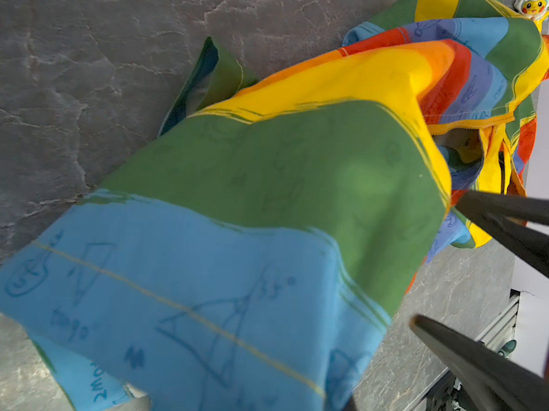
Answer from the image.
How distant is the surface at column 218, row 91 from the surface at column 481, row 144?
Answer: Approximately 24.7 centimetres
Which of the surface at column 505, row 307 and the surface at column 481, row 144 is at the front, depth-wise?
Answer: The surface at column 481, row 144
distance from camera to the surface at column 218, row 91?
Answer: Approximately 17.9 centimetres
Which is closer: the surface at column 407, row 345, the surface at column 70, row 408?
Answer: The surface at column 70, row 408
